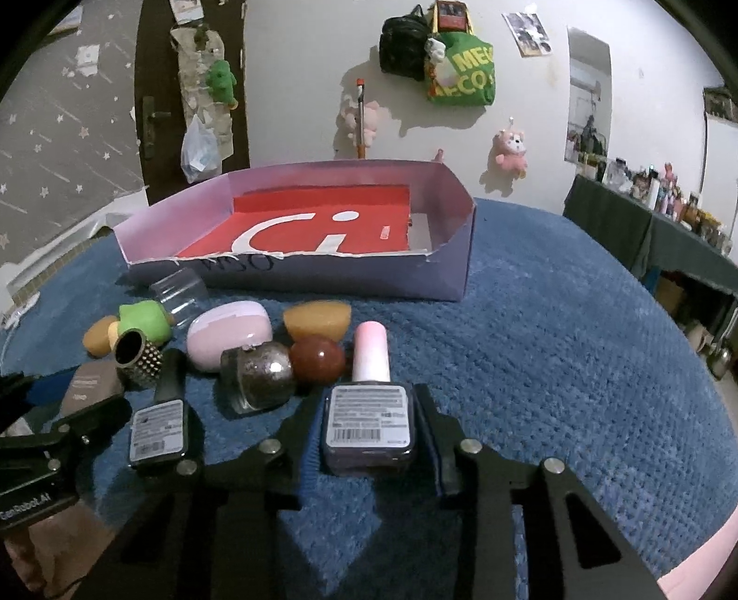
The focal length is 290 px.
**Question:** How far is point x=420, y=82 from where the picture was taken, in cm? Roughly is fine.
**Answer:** Depth: 108 cm.

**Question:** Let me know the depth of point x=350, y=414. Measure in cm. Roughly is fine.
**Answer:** It's roughly 10 cm from the lens.

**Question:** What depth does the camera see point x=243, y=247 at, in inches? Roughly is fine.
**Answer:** Looks like 11 in.

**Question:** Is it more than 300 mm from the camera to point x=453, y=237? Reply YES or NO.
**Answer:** NO

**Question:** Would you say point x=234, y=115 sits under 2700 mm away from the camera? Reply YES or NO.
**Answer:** YES

